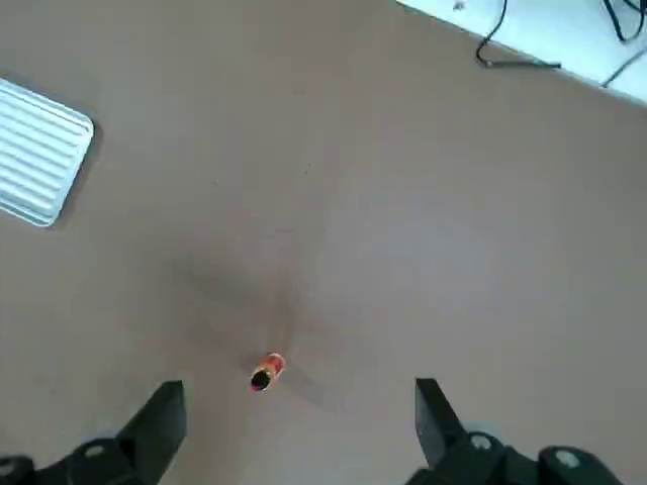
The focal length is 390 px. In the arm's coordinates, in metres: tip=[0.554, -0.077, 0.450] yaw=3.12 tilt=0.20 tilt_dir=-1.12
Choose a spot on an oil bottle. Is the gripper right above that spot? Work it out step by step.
Oil bottle: at (265, 372)
Spot straight below the gripper: (347, 297)
Error right in the image ≈ -0.107 m
Error up in the image ≈ -0.093 m
Image right, in the arm's axes = (cos(yaw), sin(yaw)) = (cos(3.12), sin(3.12)) = (-1.000, 0.022)
Image up, in the arm's axes = (-sin(yaw), cos(yaw)) = (-0.022, -1.000)
Move = error right × image right + error up × image up = -0.107 × (-1.000, 0.022) + (-0.093) × (-0.022, -1.000) = (0.109, 0.091) m
Target = tip + move = (0.554, -0.077) + (0.109, 0.091) = (0.663, 0.014) m
Distance to move = √(0.109² + 0.091²) = 0.142 m
Lined up (within 0.02 m)? 0.142 ≥ 0.02, so no
